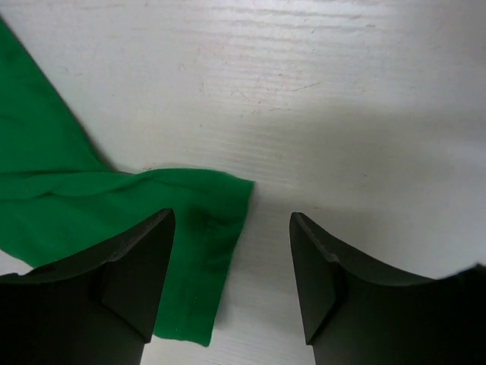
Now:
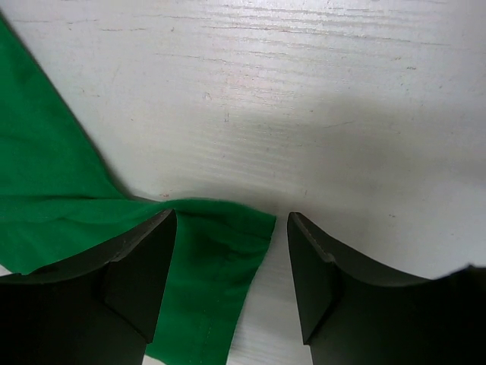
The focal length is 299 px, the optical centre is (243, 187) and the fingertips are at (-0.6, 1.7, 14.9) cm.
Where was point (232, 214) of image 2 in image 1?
[210, 182]
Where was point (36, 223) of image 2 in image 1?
[24, 199]
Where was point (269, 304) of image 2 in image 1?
[253, 272]
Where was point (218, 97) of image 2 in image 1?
[192, 68]
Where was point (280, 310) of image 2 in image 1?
[265, 278]
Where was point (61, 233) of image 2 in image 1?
[49, 208]
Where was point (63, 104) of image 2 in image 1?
[47, 83]
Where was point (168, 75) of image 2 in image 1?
[144, 50]
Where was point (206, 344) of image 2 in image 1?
[191, 313]
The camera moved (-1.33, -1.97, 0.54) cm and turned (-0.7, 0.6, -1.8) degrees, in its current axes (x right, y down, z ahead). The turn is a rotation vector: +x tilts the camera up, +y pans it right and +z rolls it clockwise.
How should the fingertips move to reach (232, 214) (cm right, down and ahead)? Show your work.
Same point in image 1: (210, 182)
Lens distortion: small
Without the rotation = (210, 182) rotated by (0.7, -0.6, 1.8) degrees = (207, 177)
Disparity in y = 177 - 214 = -37 px
Pixels from centre = 177 - 187 = -10 px
Depth = (focal length * move down - pixels from centre * move ahead) / disparity = (299 * (-1.97) - (-10) * 0.54) / (-37) = (-589.03 - (-5.4)) / (-37) = -583.63 / (-37) = 15.8 cm
Right of the camera = (x - centre x) * depth / focal length = (232 - 243) * 15.8 / 299 = -0.6 cm
Down from the camera = (y - centre y) * depth / focal length = (214 - 187) * 15.8 / 299 = 1.4 cm
From the fingertips = (right, down, depth) - fingertips = (-0.6, 1.4, 15.8) - (-0.6, 1.7, 14.9) = (0.0, -0.3, 0.9) cm
Between the fingers? maybe
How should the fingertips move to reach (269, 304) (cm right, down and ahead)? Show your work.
Same point in image 1: (253, 272)
Lens distortion: small
Without the rotation = (253, 272) rotated by (0.7, -0.6, 1.8) degrees = (247, 268)
Disparity in y = 268 - 304 = -36 px
Pixels from centre = 268 - 187 = 81 px
Depth = (focal length * move down - pixels from centre * move ahead) / disparity = (299 * (-1.97) - 81 * 0.54) / (-36) = (-589.03 - 43.74) / (-36) = -632.77 / (-36) = 17.6 cm
Right of the camera = (x - centre x) * depth / focal length = (269 - 243) * 17.6 / 299 = 1.5 cm
Down from the camera = (y - centre y) * depth / focal length = (304 - 187) * 17.6 / 299 = 6.9 cm
From the fingertips = (right, down, depth) - fingertips = (1.5, 6.9, 17.6) - (-0.6, 1.7, 14.9) = (2.1, 5.2, 2.7) cm
Between the fingers? no
